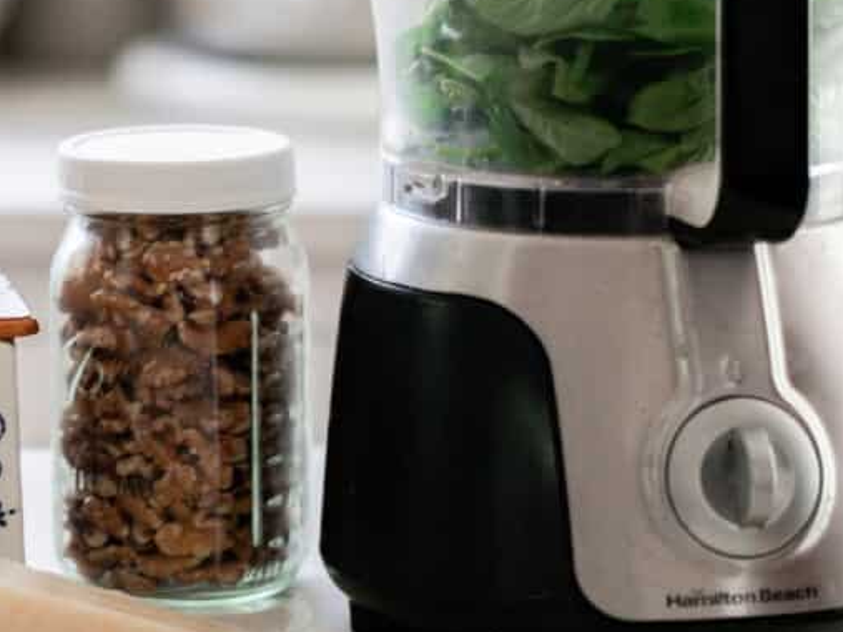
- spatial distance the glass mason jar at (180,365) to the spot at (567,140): 0.2 meters
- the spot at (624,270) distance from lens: 1.4 meters
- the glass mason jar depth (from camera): 1.4 meters
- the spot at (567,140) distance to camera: 1.4 meters
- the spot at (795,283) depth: 1.4 meters
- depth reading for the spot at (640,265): 1.4 meters
